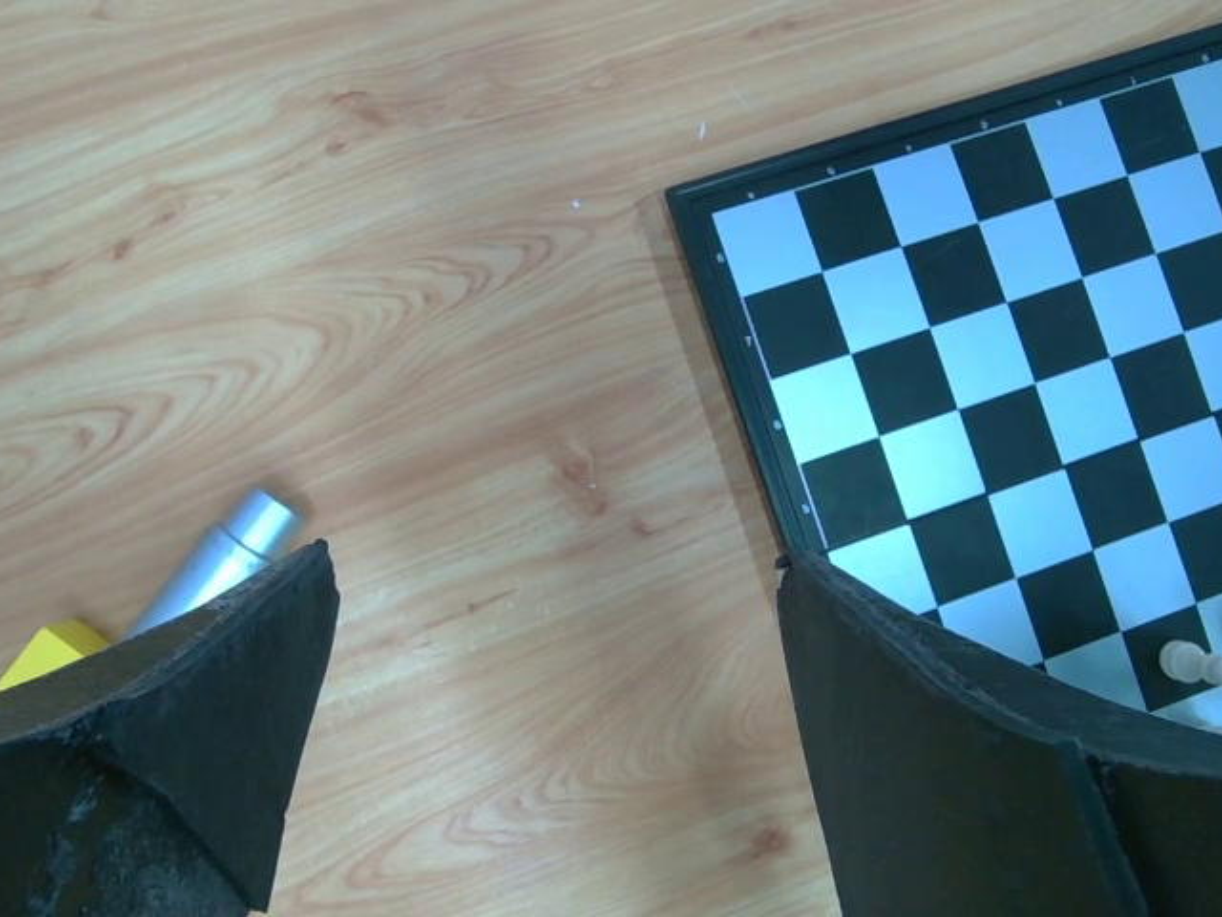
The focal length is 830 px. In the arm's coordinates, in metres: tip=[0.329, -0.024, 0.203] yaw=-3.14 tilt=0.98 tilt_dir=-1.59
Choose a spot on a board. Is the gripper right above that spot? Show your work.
Board: at (1030, 281)
Spot straight below the gripper: (537, 549)
Gap right in the image ≈ 0.202 m
Gap up in the image ≈ 0.114 m
Image right, in the arm's axes = (cos(yaw), sin(yaw)) = (cos(-3.14), sin(-3.14)) = (-1.000, -0.002)
Image up, in the arm's axes = (-sin(yaw), cos(yaw)) = (0.002, -1.000)
Move = gap right × image right + gap up × image up = 0.202 × (-1.000, -0.002) + 0.114 × (0.002, -1.000) = (-0.202, -0.114) m
New position = tip + move = (0.329, -0.024) + (-0.202, -0.114) = (0.127, -0.138) m
Length of the move = √((-0.202)² + (-0.114)²) = 0.232 m
Lined up (within 0.02 m)? 0.232 ≥ 0.02, so no
